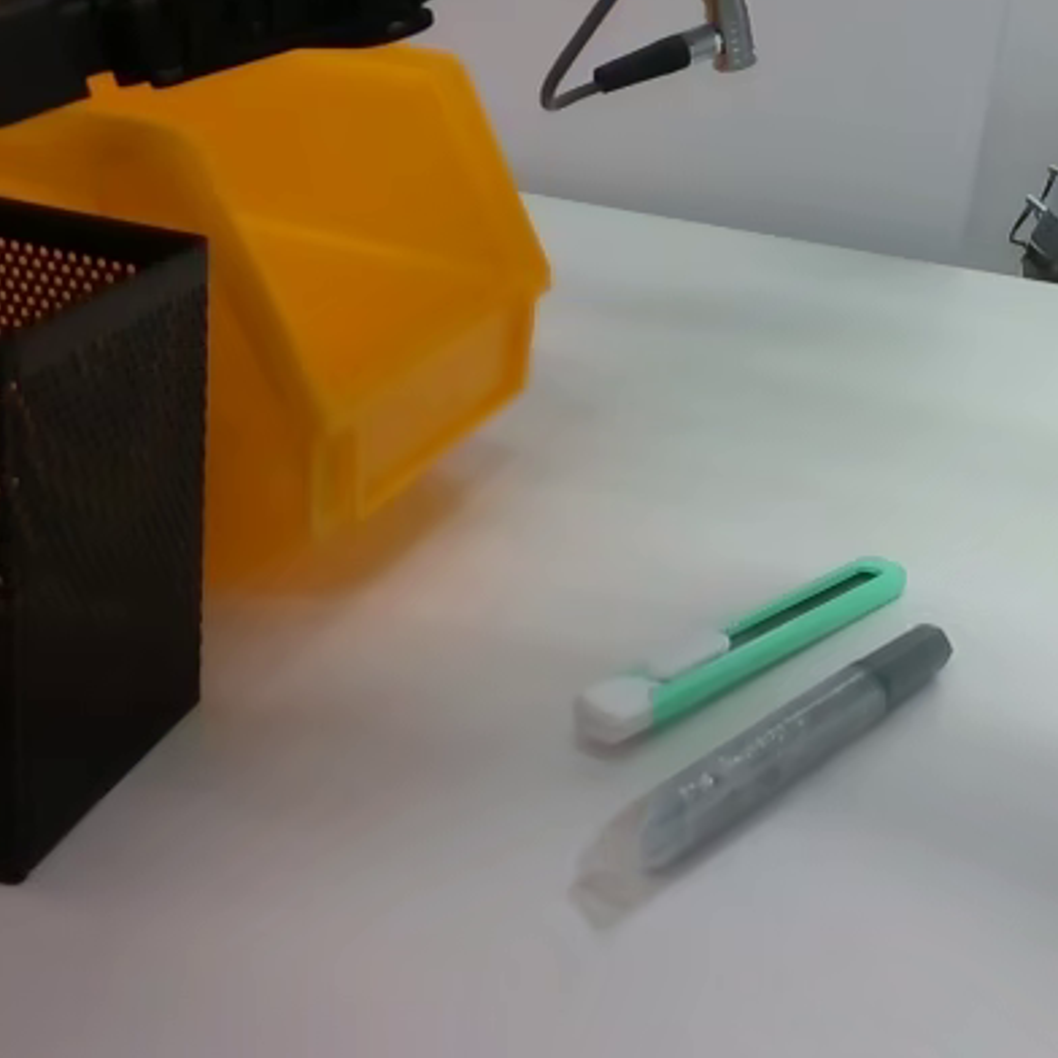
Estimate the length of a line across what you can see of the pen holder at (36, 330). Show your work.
True size ≈ 12.9 cm
Edges: (39, 209), (39, 859)
Size in pixels = 859 - 209 = 650 px
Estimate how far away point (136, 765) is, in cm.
34.8
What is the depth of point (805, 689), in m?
0.41
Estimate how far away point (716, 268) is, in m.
0.74
